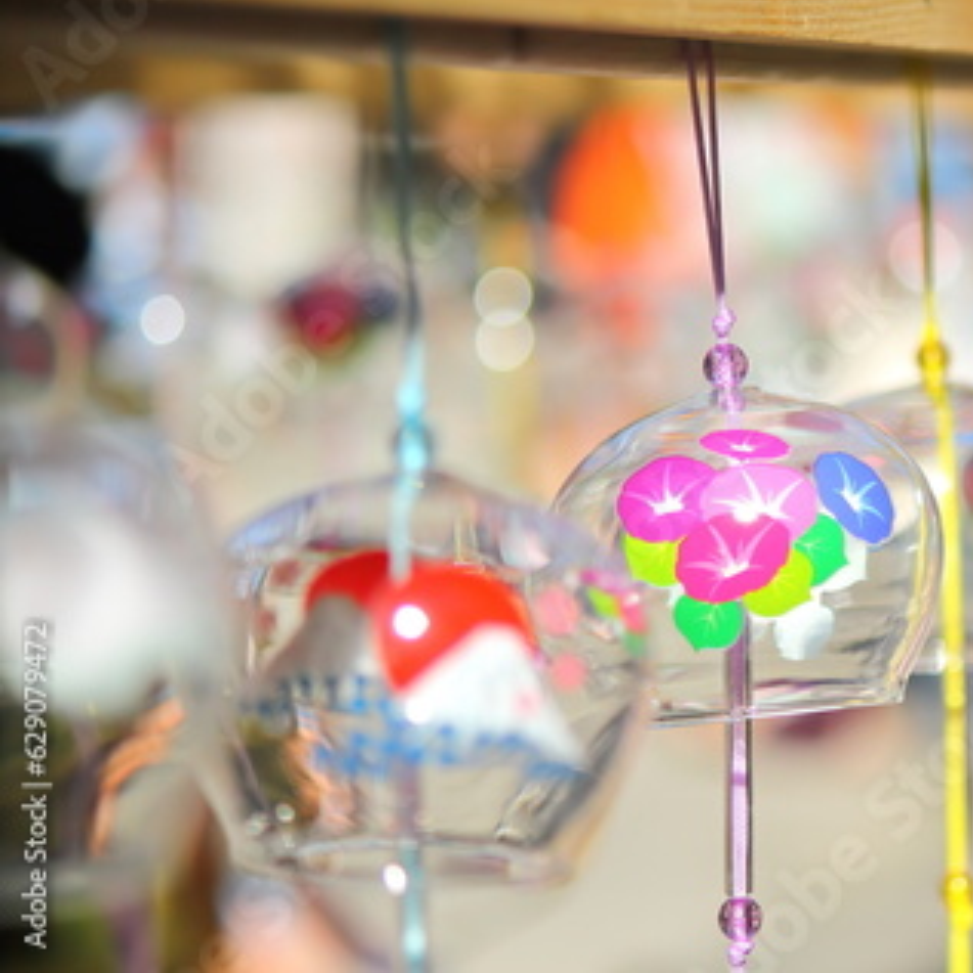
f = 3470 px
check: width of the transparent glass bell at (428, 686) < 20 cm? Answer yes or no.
yes
